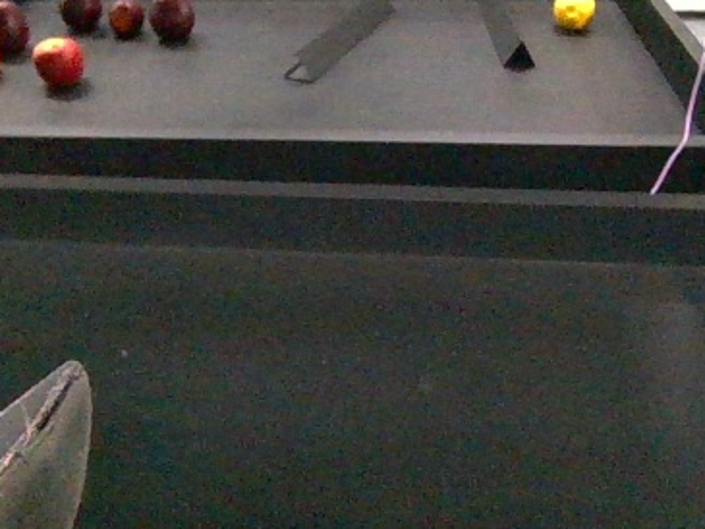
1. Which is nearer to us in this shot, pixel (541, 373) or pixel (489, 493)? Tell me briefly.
Comparing how far pixel (541, 373) and pixel (489, 493) are from the camera, the nearer is pixel (489, 493).
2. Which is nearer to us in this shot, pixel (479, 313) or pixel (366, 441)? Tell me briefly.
Comparing how far pixel (479, 313) and pixel (366, 441) are from the camera, the nearer is pixel (366, 441).
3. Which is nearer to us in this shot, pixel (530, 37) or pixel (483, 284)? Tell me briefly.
Comparing how far pixel (530, 37) and pixel (483, 284) are from the camera, the nearer is pixel (483, 284).
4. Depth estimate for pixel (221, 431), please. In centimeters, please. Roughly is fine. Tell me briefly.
The camera is separated from pixel (221, 431) by 62 cm.
